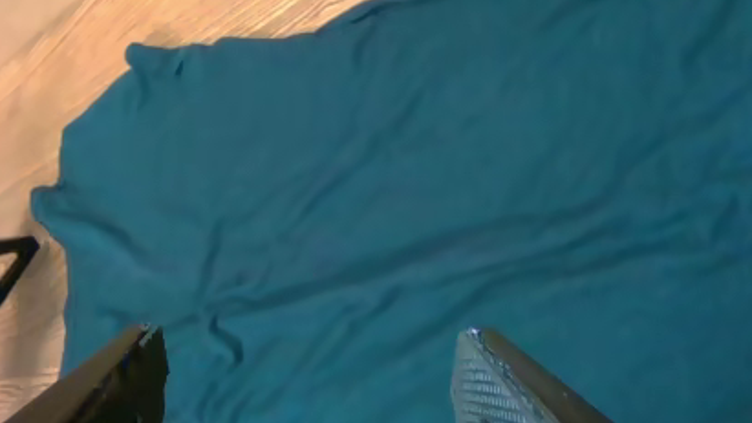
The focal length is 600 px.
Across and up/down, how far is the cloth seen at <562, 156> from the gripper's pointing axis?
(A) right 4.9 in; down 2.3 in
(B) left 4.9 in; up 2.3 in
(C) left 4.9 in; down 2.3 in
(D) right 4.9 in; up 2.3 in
(A) right 4.9 in; down 2.3 in
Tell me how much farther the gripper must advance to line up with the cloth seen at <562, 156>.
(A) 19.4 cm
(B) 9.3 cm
(A) 19.4 cm
